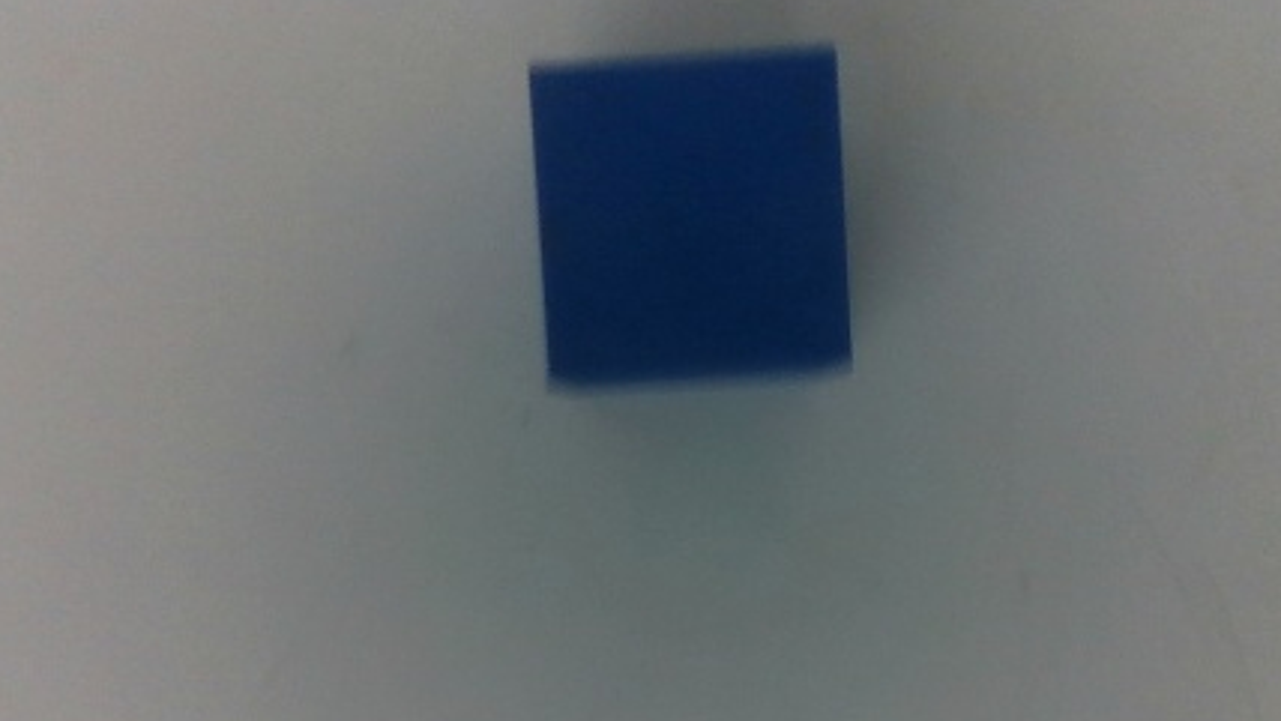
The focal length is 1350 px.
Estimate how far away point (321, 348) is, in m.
0.270
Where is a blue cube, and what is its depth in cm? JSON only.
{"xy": [689, 210], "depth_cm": 21.6}
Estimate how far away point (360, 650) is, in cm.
27.6
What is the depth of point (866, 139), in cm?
26.6
